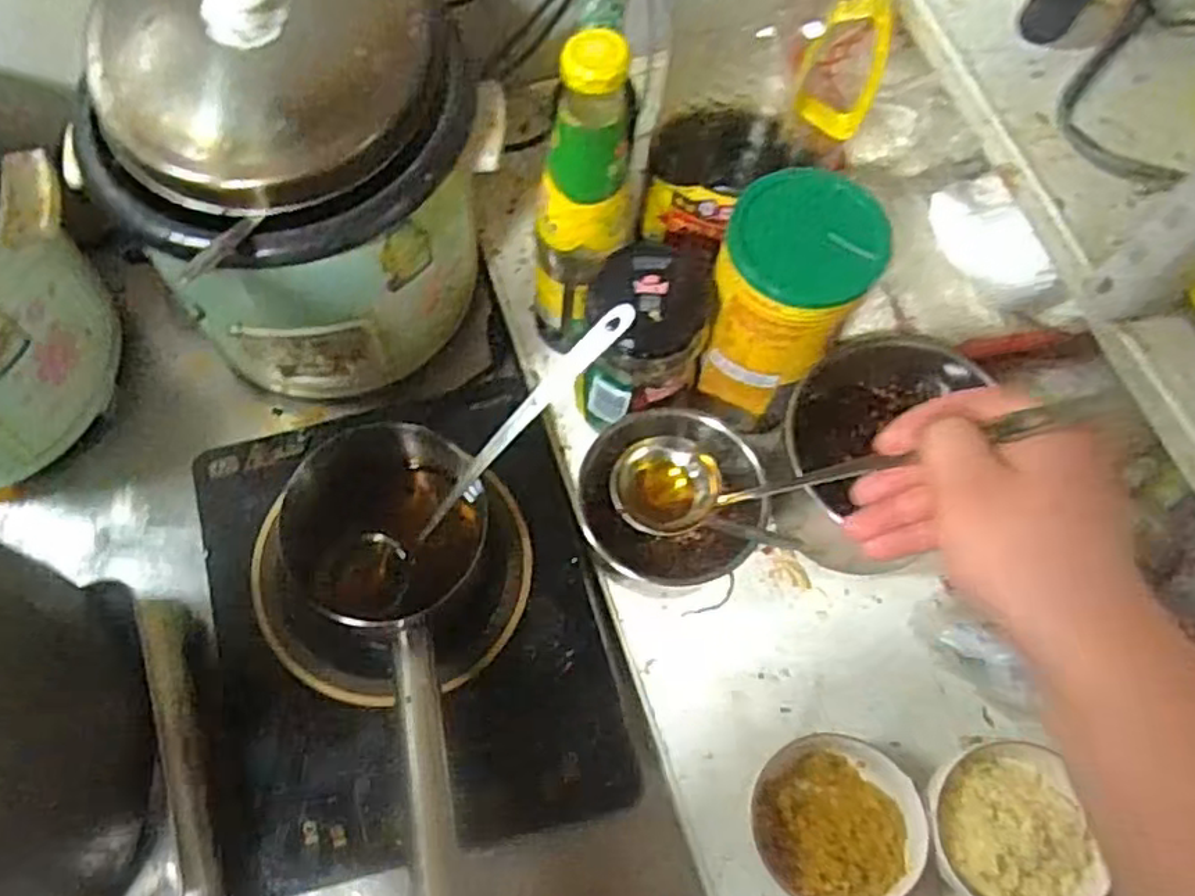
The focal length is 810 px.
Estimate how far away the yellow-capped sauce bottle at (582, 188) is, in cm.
55.8
